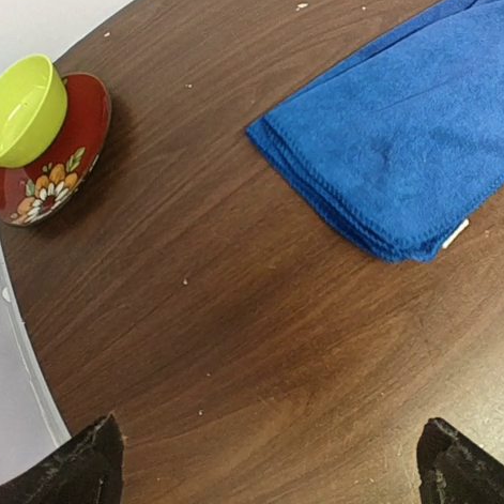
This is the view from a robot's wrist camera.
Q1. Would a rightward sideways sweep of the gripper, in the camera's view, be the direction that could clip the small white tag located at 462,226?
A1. yes

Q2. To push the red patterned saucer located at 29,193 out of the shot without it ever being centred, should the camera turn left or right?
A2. right

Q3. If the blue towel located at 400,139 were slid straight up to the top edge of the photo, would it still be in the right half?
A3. yes

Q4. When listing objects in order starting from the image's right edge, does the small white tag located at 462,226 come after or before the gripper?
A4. before

